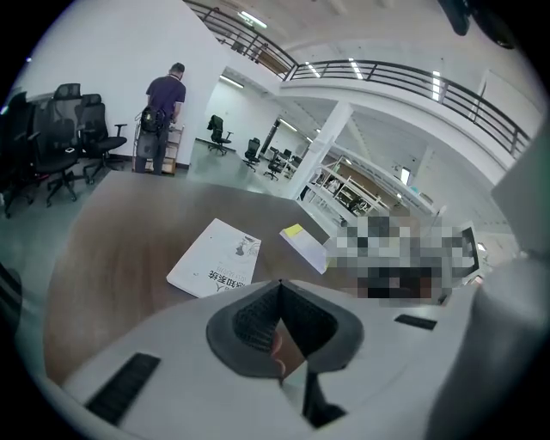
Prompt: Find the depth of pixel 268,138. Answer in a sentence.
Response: The range from the camera to pixel 268,138 is 4.99 meters.

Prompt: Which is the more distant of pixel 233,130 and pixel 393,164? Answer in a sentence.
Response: Of pixel 233,130 and pixel 393,164, the more remote from the camera is pixel 233,130.

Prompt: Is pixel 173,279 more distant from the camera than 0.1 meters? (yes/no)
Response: yes

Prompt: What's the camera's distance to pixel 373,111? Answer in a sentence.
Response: The distance from the camera to pixel 373,111 comes out to 1.45 meters.

